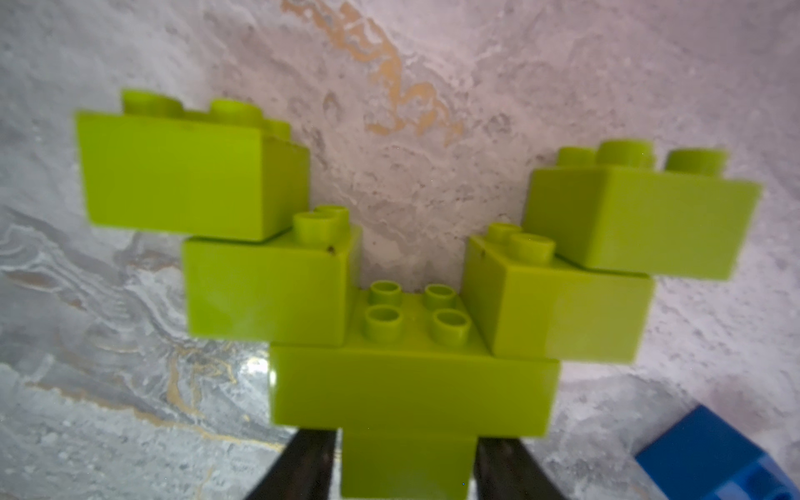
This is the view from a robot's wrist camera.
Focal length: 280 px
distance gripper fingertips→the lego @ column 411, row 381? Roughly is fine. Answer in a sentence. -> The Euclidean distance from the gripper fingertips to the lego @ column 411, row 381 is 4 centimeters.
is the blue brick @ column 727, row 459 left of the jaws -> No
